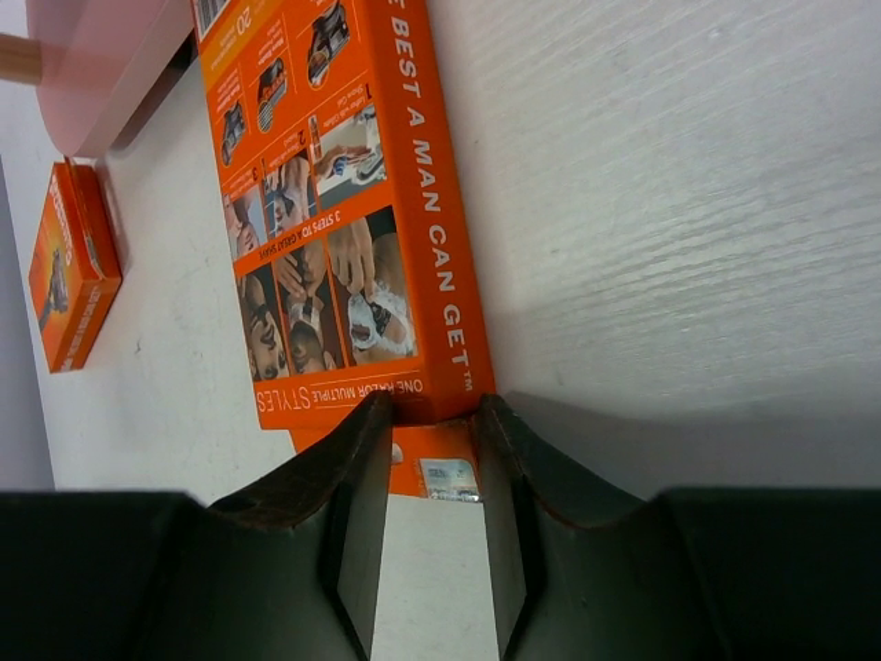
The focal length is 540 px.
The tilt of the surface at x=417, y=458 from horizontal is 12 degrees.
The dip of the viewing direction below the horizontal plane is 45 degrees.
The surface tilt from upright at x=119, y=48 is 89 degrees.
